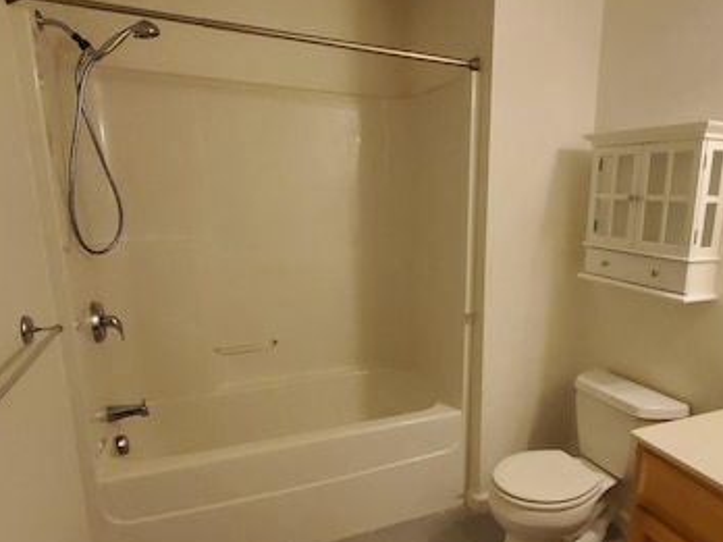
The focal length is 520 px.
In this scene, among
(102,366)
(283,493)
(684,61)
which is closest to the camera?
(684,61)

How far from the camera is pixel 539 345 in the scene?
215 centimetres

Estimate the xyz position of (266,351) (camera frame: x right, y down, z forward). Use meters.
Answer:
(-0.44, 0.42, 2.72)

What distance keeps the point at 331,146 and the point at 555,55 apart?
1.14 m

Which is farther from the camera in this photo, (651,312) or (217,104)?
(217,104)

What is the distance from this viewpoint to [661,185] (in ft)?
5.45

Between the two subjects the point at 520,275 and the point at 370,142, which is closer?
the point at 520,275

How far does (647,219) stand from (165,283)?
6.68 feet

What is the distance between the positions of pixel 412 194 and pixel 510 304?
35.3 inches

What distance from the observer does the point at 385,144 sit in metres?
2.76

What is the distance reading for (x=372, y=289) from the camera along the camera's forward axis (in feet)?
9.35

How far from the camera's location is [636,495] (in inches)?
49.5

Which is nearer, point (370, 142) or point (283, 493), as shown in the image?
point (283, 493)

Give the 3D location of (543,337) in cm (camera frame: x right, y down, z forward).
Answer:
(80, 29, 215)

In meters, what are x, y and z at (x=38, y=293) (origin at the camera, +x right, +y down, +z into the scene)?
(-0.83, 0.07, 1.54)

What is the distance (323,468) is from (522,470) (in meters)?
0.76

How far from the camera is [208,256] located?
2.58 m

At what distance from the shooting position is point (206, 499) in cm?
189

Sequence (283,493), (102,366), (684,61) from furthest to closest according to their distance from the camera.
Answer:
(102,366), (283,493), (684,61)

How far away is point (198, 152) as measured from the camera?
2.51 m

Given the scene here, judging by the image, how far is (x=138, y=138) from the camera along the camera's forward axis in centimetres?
243

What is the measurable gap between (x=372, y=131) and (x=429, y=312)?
3.15 ft

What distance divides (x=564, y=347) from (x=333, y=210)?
132 centimetres
